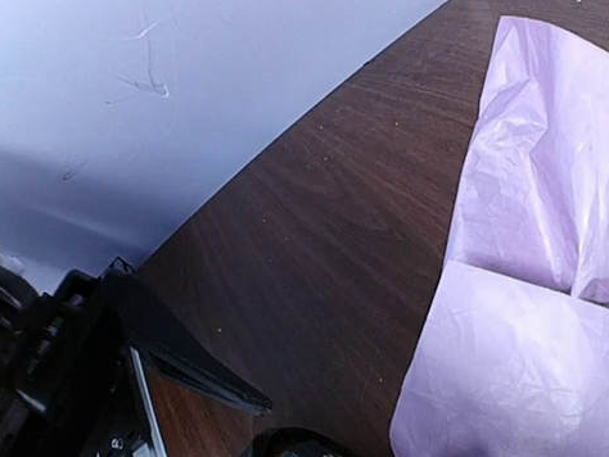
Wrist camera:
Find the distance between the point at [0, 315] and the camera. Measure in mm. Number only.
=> 92
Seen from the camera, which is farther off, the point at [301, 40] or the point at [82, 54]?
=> point at [301, 40]
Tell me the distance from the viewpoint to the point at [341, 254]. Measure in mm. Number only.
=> 372
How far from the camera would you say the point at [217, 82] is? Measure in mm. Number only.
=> 556
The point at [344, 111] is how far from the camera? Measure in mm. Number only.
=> 516
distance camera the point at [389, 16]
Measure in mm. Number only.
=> 614
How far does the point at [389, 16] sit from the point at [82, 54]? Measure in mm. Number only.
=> 445
